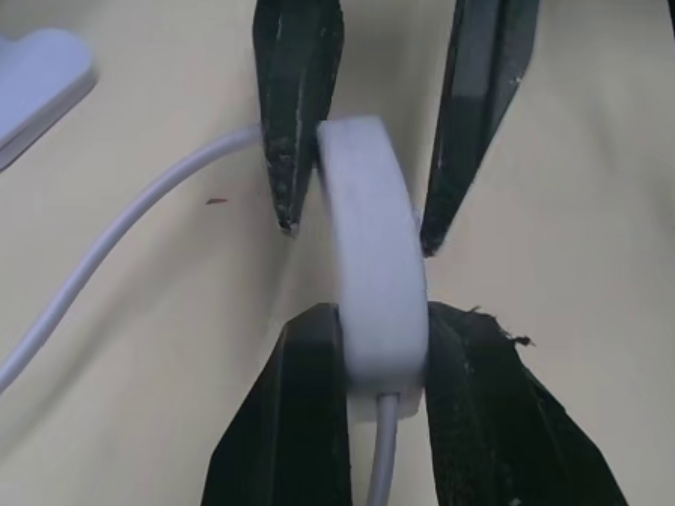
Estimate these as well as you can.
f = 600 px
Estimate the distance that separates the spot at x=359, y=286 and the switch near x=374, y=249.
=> Roughly 0.7 cm.
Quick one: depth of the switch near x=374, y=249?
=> Maybe 9.2 cm.
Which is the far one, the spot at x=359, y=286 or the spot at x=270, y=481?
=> Looks like the spot at x=359, y=286.
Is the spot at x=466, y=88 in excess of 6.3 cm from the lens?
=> Yep
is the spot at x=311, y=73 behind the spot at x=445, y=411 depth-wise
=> Yep
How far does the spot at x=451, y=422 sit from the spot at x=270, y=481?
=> Just about 2.5 cm.
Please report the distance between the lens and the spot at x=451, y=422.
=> About 7.5 cm from the camera.
